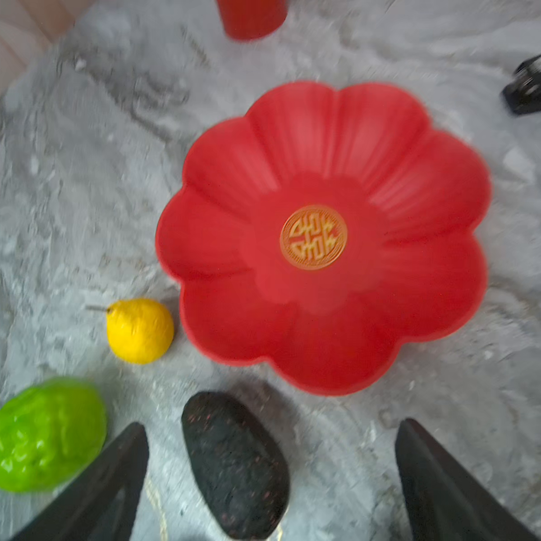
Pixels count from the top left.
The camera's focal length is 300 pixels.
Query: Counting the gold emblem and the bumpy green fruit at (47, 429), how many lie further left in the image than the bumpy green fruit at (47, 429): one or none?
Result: none
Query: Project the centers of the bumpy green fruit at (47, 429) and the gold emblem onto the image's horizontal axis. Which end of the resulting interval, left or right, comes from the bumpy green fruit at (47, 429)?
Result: left
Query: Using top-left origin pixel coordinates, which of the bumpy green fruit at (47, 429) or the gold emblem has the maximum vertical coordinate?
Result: the bumpy green fruit
